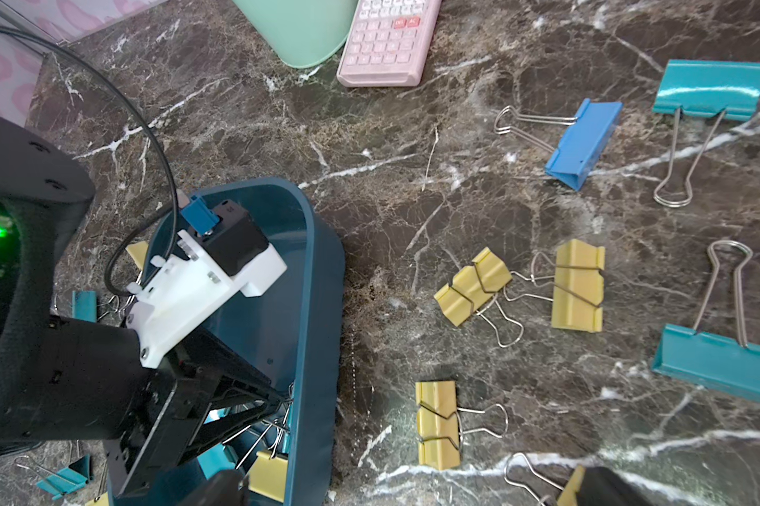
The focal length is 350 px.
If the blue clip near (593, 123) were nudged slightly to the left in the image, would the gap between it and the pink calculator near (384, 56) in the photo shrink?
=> Yes.
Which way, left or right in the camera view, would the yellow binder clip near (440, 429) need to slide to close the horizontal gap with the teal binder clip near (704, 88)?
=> Right.
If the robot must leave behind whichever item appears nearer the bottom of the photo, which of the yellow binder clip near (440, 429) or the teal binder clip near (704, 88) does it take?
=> The teal binder clip.
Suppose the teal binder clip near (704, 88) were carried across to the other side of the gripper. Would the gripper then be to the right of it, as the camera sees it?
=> Yes.
